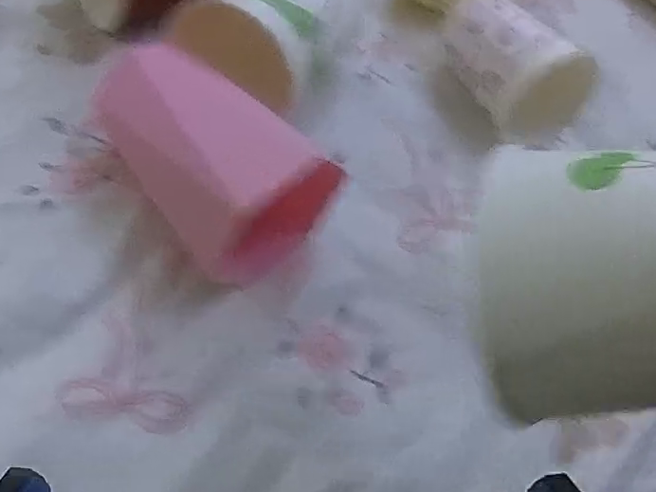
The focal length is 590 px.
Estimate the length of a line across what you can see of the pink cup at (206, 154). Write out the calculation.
Actual size ≈ 5.5 cm
Opposite edges: (160, 211), (253, 100)
Size in the image = √((253 - 160)² + (211 - 100)²) = 145 px
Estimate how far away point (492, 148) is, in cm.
29.3
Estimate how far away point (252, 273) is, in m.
0.236
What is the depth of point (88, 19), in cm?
27.7
